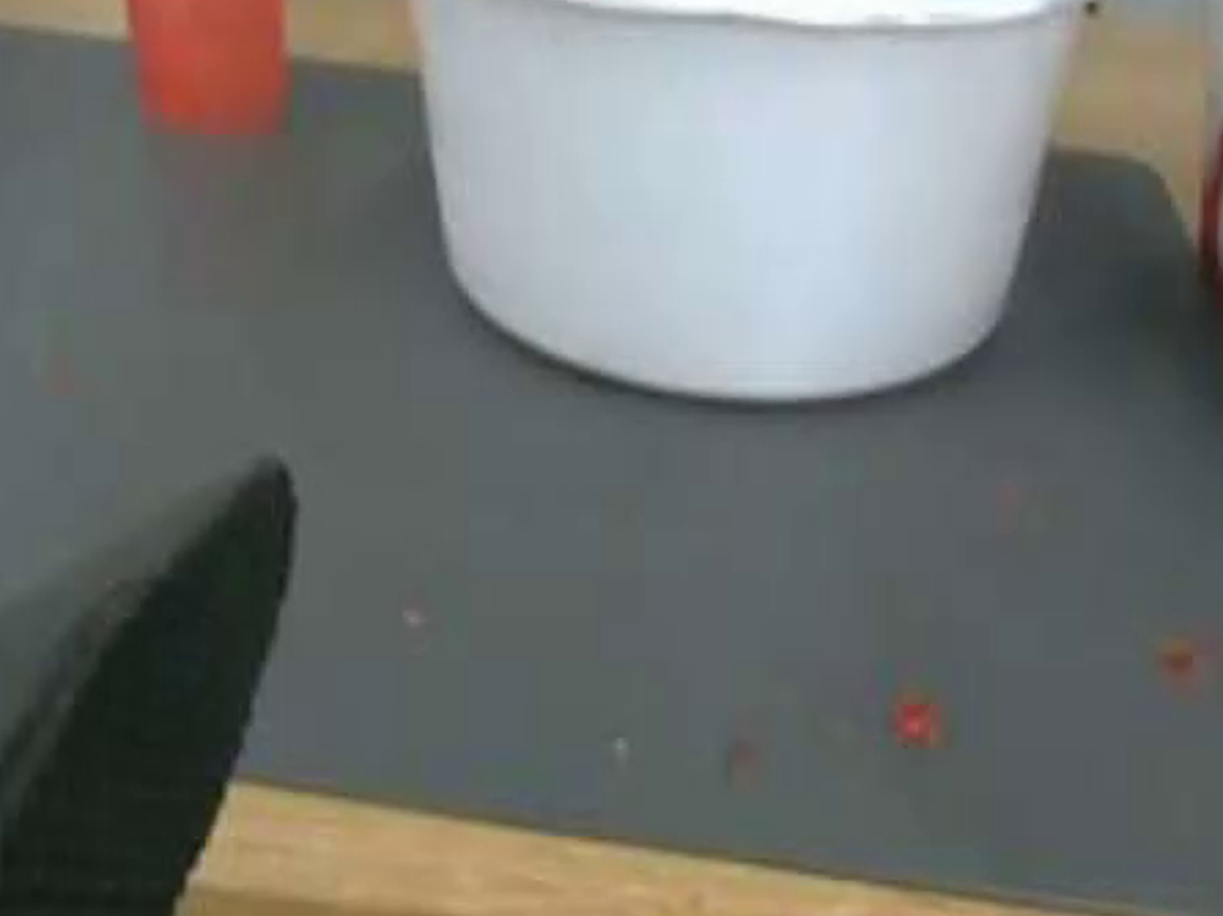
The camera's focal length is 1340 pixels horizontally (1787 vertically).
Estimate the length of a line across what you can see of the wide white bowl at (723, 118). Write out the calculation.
Real size ≈ 17.7 cm
Edge pixels: (425, 89), (1042, 150)
Size in pixels = √((1042 - 425)² + (150 - 89)²) = 620 px
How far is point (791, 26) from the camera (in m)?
0.32
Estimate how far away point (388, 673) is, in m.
0.28
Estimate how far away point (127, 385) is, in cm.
36.3
